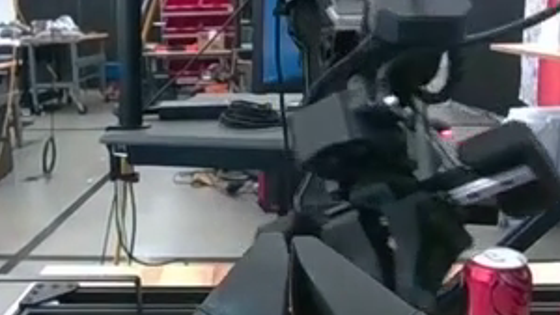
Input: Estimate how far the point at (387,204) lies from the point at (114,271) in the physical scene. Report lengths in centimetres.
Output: ~60.7 centimetres
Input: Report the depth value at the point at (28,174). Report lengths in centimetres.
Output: Maybe 434.4 centimetres.
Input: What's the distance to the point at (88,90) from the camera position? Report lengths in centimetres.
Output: Roughly 564.7 centimetres from the viewpoint.
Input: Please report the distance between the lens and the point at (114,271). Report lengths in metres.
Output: The point at (114,271) sits about 0.866 metres away.
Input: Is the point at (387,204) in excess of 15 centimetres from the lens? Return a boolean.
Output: true
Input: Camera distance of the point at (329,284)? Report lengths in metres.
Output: Roughly 0.084 metres.
